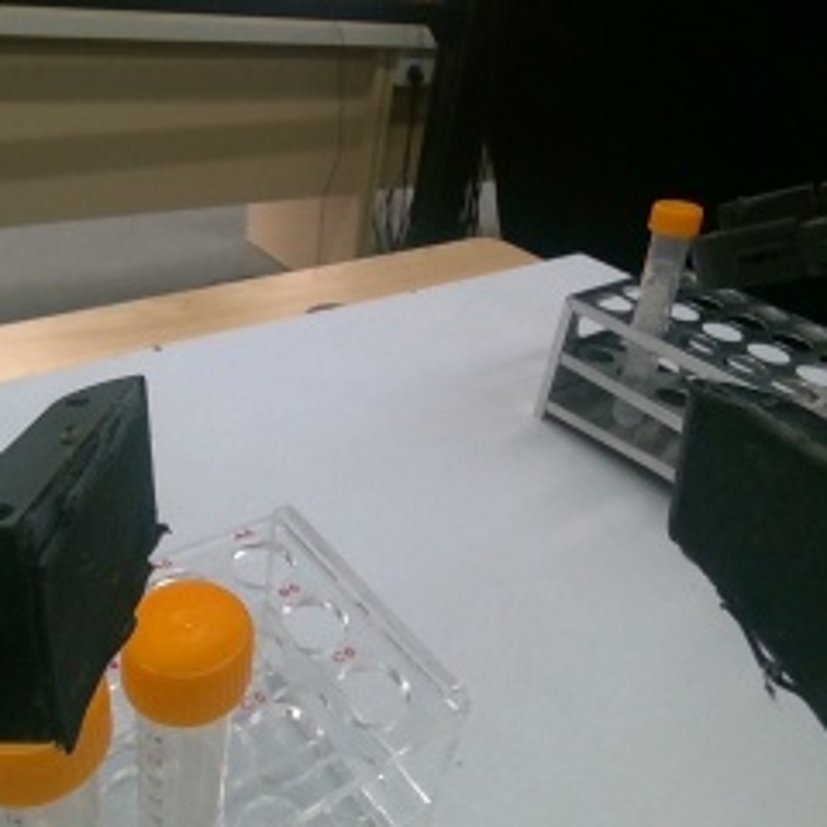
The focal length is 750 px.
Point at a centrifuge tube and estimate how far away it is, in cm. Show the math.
Pixel: (194, 642)
Edge pixels: (132, 702), (236, 702)
Size in pixels = 236 - 132 = 104 px
Real size ≈ 1.6 cm
Distance from the camera = focal length × real size / size in pixels = 750 × 1.6 / 104 = 11.5 cm
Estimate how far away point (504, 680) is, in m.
0.260
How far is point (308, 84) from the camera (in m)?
1.630
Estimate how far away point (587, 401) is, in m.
0.394
